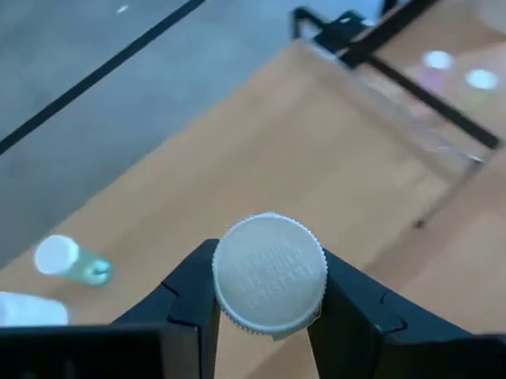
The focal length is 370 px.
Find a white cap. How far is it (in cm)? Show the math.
Location: (268, 258)
Endpoints: (269, 213), (269, 334)
Apparent span = 334 - 213 = 121 px
Physical span ≈ 2.8 cm
Depth = focal length · physical span / apparent span = 370 · 2.8 / 121 = 8.6 cm
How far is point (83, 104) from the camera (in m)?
1.719
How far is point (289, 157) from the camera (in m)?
0.308
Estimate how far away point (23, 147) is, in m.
1.680
